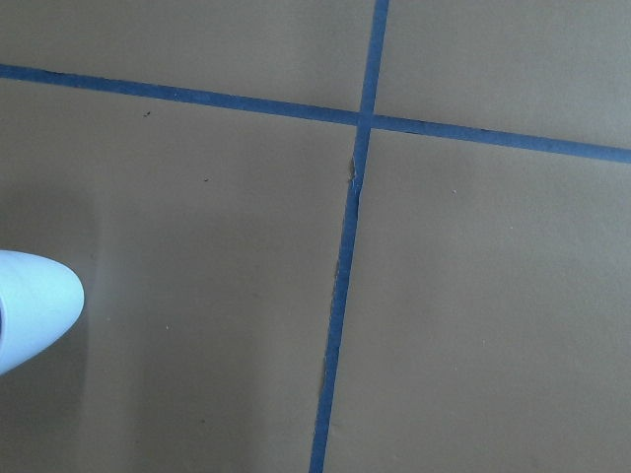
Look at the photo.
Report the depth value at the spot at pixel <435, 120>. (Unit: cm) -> 33.8 cm
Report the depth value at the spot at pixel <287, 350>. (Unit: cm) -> 33.8 cm
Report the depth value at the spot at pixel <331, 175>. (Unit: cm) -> 33.7 cm
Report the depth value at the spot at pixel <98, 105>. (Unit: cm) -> 33.5 cm
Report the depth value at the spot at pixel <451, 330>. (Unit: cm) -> 33.9 cm
